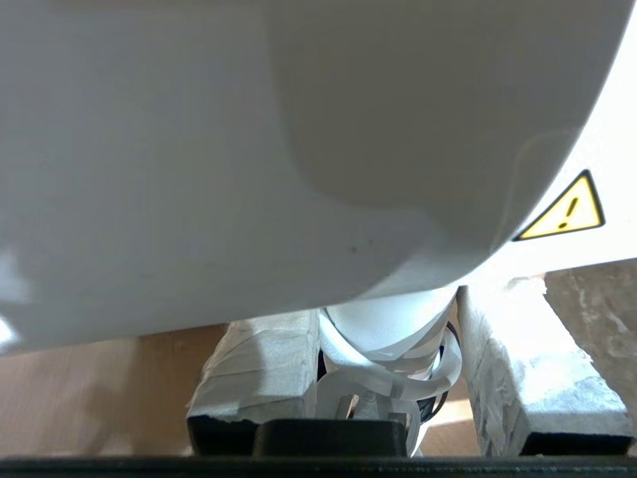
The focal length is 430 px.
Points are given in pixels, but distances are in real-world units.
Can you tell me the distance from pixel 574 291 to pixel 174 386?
30.9 cm

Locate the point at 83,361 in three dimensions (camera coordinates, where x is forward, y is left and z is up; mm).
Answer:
(272, 144, -75)

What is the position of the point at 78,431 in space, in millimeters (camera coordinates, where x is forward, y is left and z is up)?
(225, 122, -98)

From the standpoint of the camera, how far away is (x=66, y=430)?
0.224 metres

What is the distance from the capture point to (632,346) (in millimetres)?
291

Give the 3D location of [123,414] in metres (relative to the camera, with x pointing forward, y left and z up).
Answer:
(0.240, 0.106, -0.096)

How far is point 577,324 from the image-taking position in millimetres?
334

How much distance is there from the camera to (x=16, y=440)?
216 mm

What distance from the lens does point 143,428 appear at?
0.766 feet

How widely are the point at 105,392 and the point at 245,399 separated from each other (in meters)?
0.212

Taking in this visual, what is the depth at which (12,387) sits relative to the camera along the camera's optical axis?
0.802ft

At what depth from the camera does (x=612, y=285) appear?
0.999 feet

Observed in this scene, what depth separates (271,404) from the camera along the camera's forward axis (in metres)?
0.079

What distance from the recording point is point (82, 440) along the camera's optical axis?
221 mm
